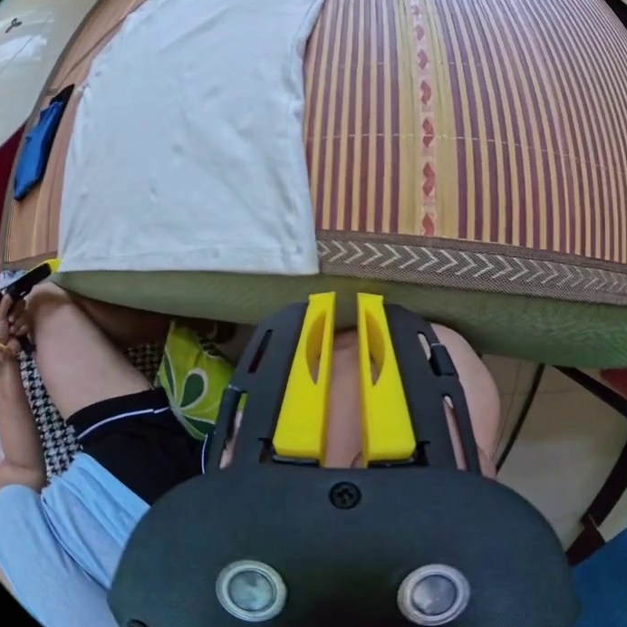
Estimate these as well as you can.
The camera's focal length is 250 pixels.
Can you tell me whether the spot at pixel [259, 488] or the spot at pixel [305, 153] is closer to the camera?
spot at pixel [259, 488]

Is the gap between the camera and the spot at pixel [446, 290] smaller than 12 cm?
No.

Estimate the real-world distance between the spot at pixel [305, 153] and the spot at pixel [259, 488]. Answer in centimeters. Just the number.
23.8

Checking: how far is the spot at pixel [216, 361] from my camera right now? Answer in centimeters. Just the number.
48.3

